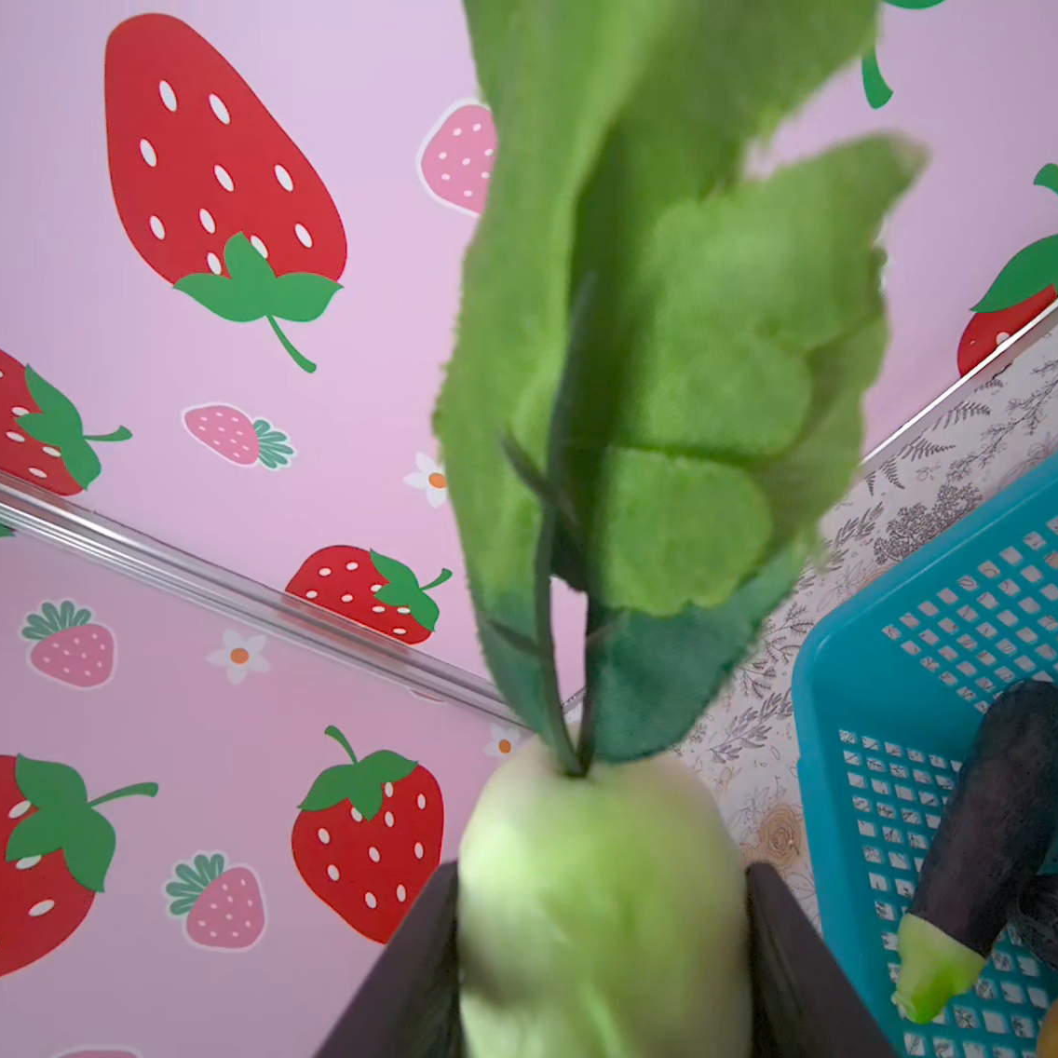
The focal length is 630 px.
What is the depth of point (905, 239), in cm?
42.9
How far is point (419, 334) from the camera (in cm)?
51.8
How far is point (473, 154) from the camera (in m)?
0.423
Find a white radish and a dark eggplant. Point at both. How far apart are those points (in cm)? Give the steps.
White radish: at (598, 909), depth ≈ 7.2 cm
Dark eggplant: at (994, 822), depth ≈ 26.1 cm
Gap across the image ≈ 17.5 cm
Depth gap = 26.1 − 7.2 = 18.9 cm
Distance = √(gap across the image² + depth gap²) = √(17.5² + 18.9²) = 25.8 cm
